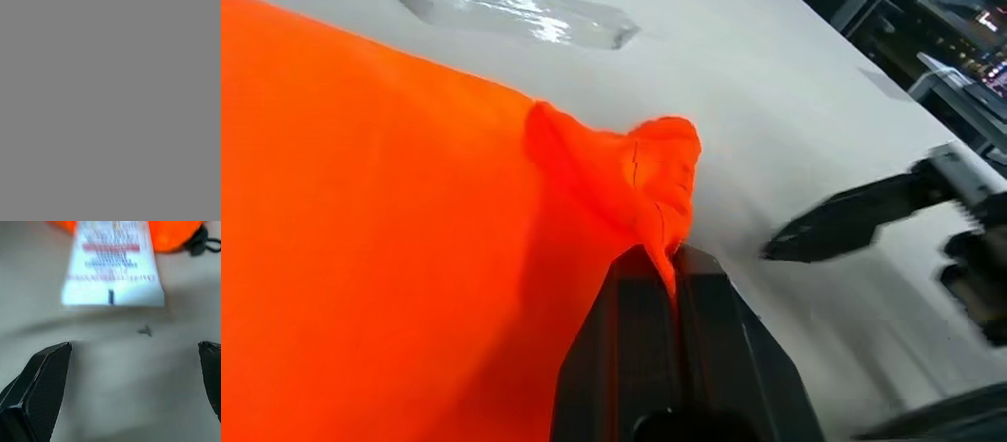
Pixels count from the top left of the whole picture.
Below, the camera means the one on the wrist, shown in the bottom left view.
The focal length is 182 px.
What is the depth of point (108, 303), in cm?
10.9
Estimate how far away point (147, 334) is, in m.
0.109
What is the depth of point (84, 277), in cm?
11.2
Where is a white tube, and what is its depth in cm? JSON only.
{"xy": [112, 267], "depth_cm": 11.6}
